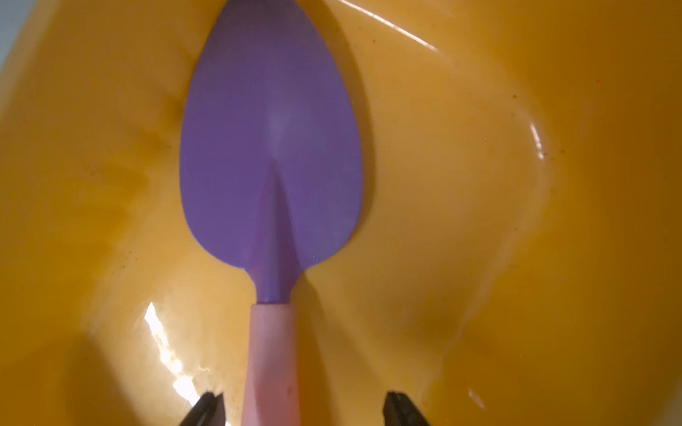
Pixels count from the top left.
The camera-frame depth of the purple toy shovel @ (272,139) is 11.8 cm.
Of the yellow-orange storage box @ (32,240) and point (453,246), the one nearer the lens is the yellow-orange storage box @ (32,240).
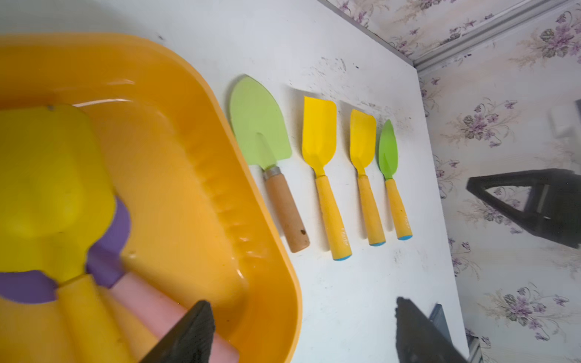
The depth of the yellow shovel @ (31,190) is 16.1 cm.
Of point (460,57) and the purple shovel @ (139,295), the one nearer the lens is the purple shovel @ (139,295).
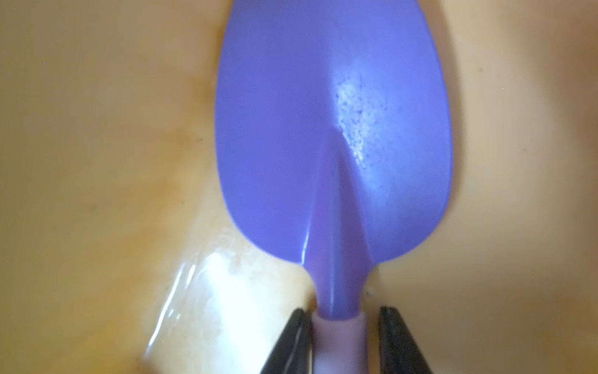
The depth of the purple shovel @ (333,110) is 7.9 cm.
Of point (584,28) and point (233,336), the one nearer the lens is point (584,28).
